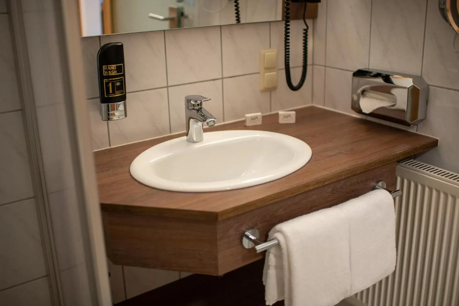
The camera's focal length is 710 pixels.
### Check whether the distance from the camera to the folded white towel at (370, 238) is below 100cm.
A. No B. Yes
A.

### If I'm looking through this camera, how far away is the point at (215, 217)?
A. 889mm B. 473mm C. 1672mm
C.

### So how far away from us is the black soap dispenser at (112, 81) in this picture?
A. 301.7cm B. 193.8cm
B.

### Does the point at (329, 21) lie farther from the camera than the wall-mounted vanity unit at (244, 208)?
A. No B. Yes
B.

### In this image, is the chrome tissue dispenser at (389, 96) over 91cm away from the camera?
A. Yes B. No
A.

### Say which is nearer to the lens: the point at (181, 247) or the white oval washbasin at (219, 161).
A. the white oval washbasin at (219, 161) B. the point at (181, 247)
B.

